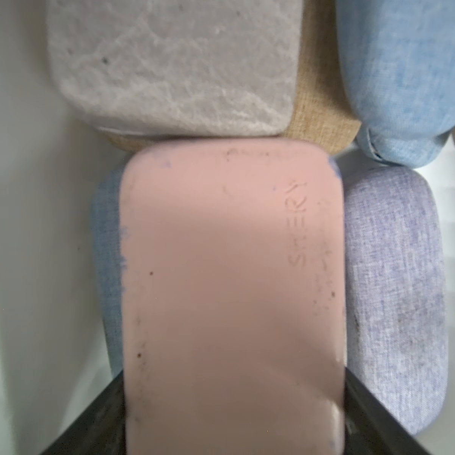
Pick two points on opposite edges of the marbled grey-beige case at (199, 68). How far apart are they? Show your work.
Actual span ≈ 6.4 cm
Endpoints: (51, 68), (297, 68)
Apparent span = 297 - 51 = 246 px
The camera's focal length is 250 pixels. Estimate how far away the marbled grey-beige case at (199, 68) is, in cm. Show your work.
Depth = focal length · actual span / apparent span = 250 · 6.4 / 246 = 6.5 cm
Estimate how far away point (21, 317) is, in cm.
7.5
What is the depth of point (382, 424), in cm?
6.4
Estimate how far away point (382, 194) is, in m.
0.135
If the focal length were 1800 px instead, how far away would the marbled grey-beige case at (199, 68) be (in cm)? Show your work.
Depth = focal length · actual span / apparent span = 1800 · 6.4 / 246 = 46.8 cm
